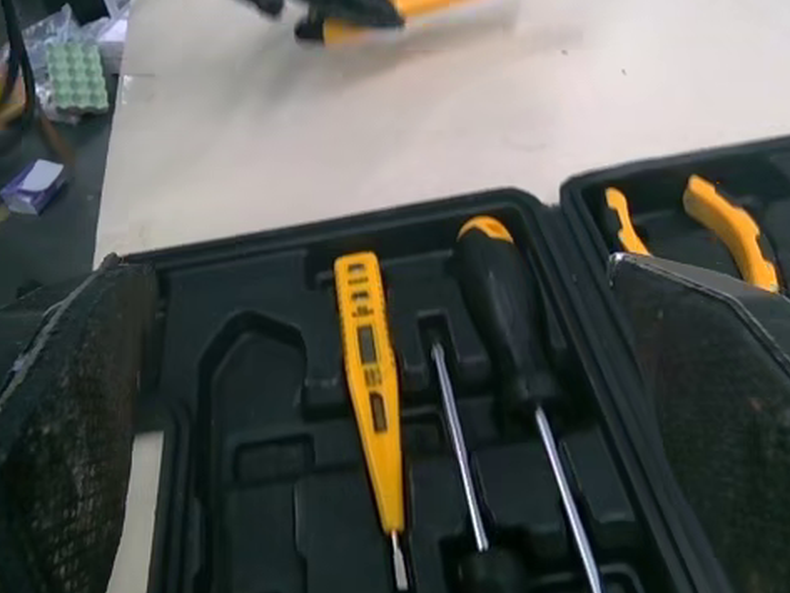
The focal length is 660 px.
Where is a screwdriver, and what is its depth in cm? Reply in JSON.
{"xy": [359, 284], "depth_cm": 25.5}
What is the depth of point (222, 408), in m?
0.234
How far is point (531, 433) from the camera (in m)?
0.210
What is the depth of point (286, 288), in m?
0.261
